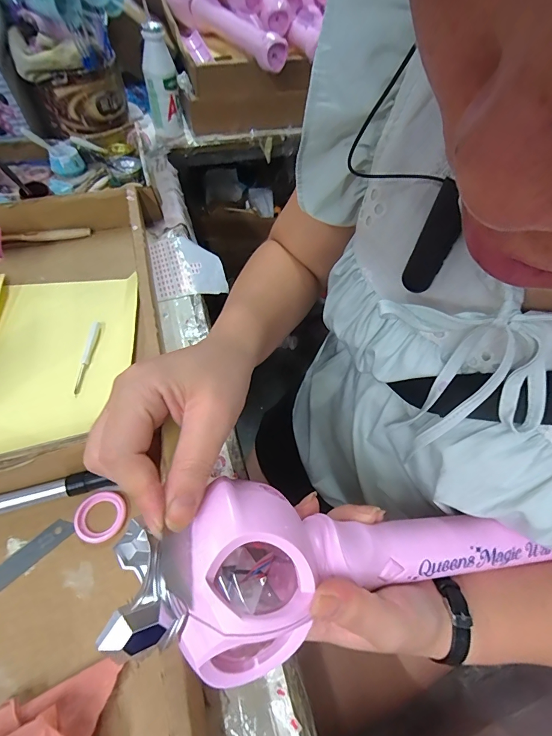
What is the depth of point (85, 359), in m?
0.363
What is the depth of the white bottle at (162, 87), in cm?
58.8
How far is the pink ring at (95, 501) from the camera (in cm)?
28.3
